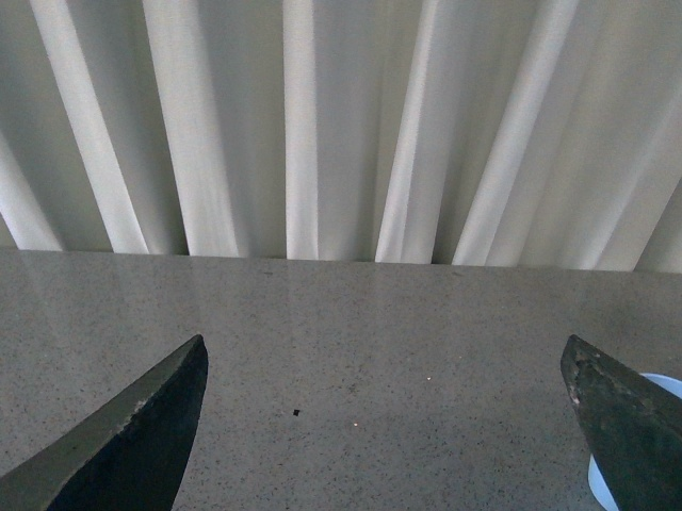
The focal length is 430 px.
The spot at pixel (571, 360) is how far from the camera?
About 9.6 cm.
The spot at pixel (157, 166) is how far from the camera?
About 60.7 cm.
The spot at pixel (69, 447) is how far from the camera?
About 6.4 cm.
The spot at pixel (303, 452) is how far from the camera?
About 37.8 cm.
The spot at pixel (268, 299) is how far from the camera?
About 57.1 cm.
